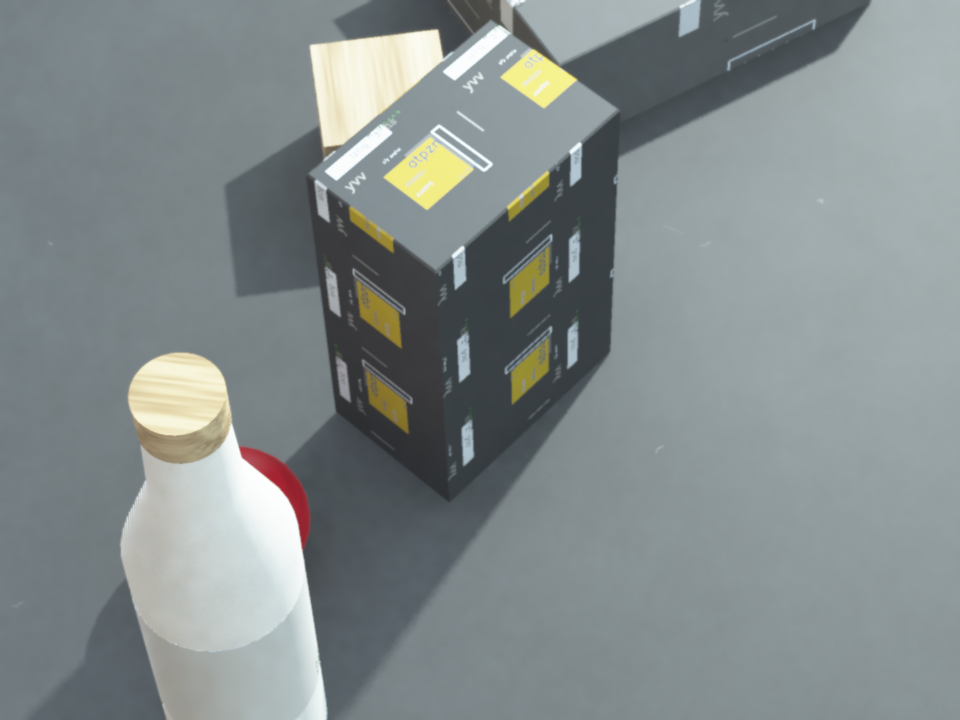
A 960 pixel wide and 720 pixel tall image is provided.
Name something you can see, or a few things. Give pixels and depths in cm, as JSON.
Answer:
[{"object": "box", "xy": [468, 256], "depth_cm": 92.0}]

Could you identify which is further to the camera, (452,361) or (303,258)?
(303,258)

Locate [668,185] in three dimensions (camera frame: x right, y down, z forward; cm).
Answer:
(8.2, -7.5, 112.7)

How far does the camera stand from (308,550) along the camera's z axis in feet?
3.387

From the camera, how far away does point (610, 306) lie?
1.050 metres

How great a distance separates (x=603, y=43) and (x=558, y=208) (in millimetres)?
160

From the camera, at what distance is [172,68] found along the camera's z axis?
1168 millimetres

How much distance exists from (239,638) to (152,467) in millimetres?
88

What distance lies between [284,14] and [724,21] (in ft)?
0.665

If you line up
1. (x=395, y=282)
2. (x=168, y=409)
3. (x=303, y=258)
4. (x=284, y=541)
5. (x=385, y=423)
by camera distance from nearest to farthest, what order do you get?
1. (x=168, y=409)
2. (x=284, y=541)
3. (x=395, y=282)
4. (x=385, y=423)
5. (x=303, y=258)

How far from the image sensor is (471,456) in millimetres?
1031

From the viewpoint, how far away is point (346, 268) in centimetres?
96.1

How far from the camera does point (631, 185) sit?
1.127 metres

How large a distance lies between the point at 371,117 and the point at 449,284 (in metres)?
0.179

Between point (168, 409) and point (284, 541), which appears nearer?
point (168, 409)

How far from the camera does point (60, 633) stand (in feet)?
3.329

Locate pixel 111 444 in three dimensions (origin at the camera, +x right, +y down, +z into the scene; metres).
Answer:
(-0.150, 0.034, 1.061)

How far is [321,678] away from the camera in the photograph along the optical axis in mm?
972
